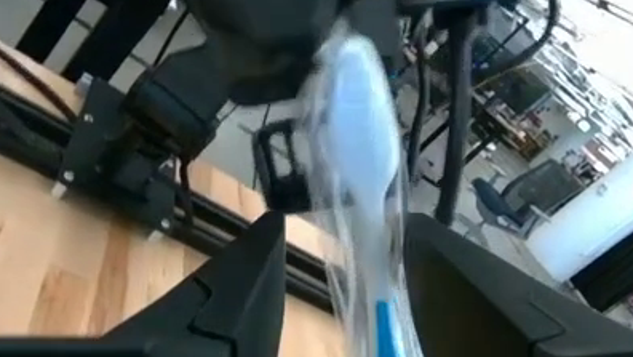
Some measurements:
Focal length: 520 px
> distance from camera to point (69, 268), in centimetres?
43.7 centimetres
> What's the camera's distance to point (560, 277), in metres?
5.732 metres
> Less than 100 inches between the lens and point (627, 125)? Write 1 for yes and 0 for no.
0
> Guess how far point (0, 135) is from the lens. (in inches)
18.0 inches
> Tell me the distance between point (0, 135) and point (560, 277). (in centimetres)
611.1 centimetres
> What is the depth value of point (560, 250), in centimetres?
565.3 centimetres
